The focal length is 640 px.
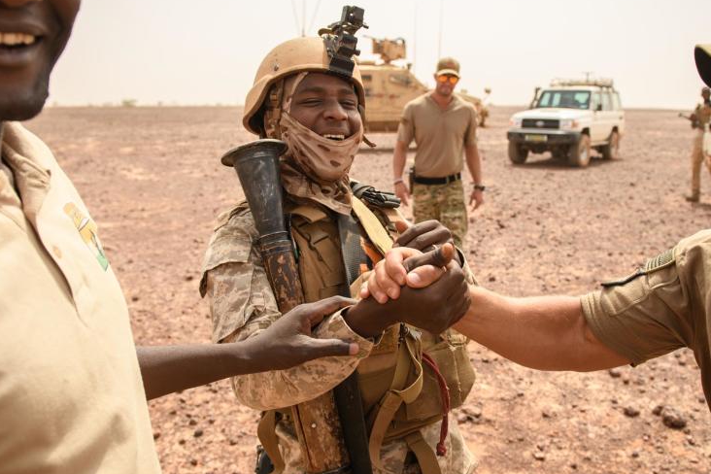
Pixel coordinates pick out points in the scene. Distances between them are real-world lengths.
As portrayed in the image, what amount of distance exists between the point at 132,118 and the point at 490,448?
43247 mm

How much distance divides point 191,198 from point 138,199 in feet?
3.47

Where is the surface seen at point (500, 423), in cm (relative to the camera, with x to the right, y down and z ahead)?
(99, 128, 435)

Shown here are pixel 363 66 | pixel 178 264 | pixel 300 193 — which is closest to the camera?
pixel 300 193

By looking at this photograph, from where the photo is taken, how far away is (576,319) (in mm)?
2251

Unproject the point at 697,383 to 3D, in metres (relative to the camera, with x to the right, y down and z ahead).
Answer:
(2.56, 1.09, 4.72)

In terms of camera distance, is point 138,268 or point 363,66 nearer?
point 138,268

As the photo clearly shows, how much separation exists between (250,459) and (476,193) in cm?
439

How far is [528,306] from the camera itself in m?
2.36

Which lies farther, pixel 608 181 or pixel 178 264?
pixel 608 181

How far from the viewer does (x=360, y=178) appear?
14112 millimetres

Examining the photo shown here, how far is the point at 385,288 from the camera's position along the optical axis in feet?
6.04

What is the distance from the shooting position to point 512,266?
7.67 meters

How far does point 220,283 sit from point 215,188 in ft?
39.1

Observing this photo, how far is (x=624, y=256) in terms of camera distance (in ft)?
26.4

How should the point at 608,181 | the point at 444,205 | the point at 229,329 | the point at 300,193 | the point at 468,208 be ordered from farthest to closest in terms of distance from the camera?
the point at 608,181
the point at 468,208
the point at 444,205
the point at 300,193
the point at 229,329

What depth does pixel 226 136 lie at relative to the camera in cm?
2801

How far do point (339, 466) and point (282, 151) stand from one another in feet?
3.52

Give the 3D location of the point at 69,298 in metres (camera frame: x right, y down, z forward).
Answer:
(-0.51, 0.11, 1.15)

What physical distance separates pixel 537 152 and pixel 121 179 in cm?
1068

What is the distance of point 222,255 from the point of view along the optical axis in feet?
6.66

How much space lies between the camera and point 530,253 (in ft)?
27.1

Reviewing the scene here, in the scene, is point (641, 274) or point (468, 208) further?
point (468, 208)
